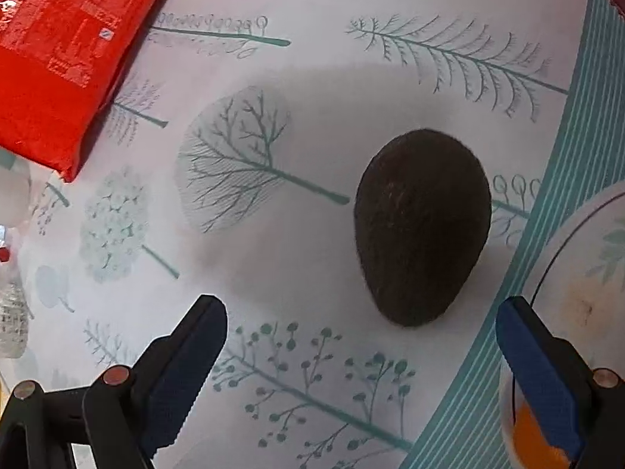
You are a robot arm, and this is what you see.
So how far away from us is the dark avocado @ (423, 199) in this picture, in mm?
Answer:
Roughly 132 millimetres
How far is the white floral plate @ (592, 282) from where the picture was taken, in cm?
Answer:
Roughly 15.0 centimetres
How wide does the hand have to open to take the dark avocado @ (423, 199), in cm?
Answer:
Roughly 5.4 centimetres
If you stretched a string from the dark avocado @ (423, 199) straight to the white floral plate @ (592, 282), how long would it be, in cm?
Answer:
Roughly 10.1 centimetres
